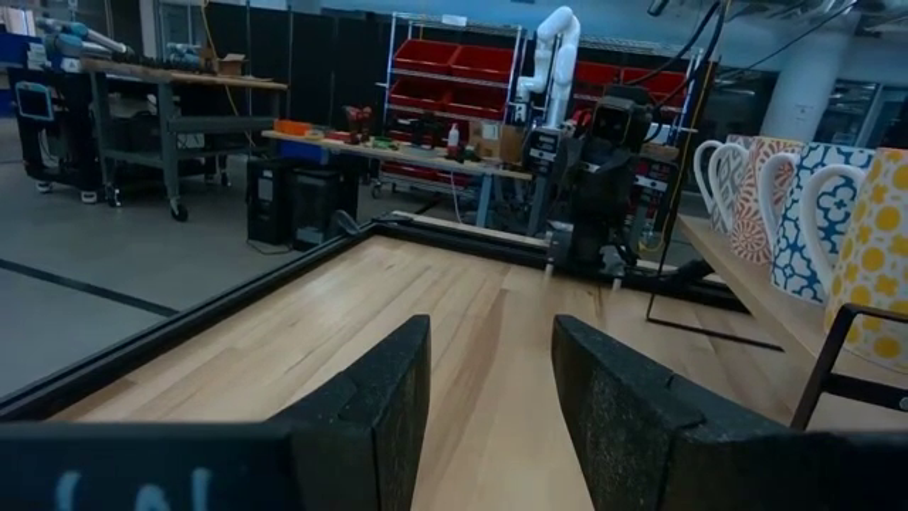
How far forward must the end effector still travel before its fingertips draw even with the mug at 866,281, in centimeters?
Depth-wise, along the approach, the mug at 866,281 lies in front of the fingers by 12.7 centimeters.

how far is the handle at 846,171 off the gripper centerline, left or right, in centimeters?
Seen from the wrist camera, the handle at 846,171 is offset from the fingertips by 22.1 centimeters right.

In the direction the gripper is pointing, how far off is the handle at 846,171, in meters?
The forward distance from the fingertips along the approach axis to the handle at 846,171 is 0.177 meters.

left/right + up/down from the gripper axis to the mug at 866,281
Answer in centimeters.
The in-plane displacement from the gripper axis to the mug at 866,281 amounts to 20.6 centimeters right and 3.7 centimeters down.

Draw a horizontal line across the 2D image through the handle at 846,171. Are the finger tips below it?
Yes.

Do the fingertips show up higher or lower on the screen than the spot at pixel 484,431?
The fingertips are higher in the picture.

